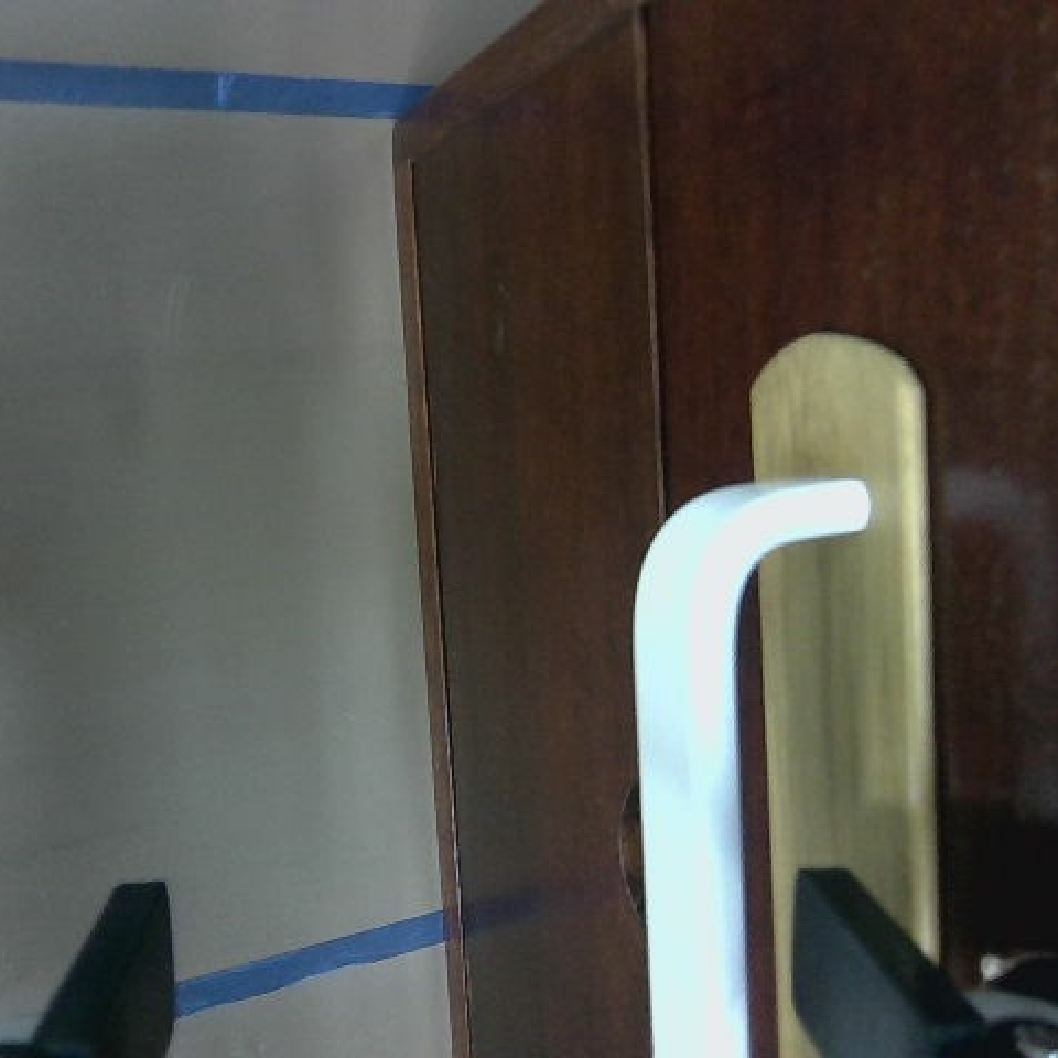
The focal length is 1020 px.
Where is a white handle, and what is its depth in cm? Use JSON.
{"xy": [702, 560], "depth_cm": 13.4}
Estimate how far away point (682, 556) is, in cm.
13.6
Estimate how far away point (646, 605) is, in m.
0.141
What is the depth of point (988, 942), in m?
0.134
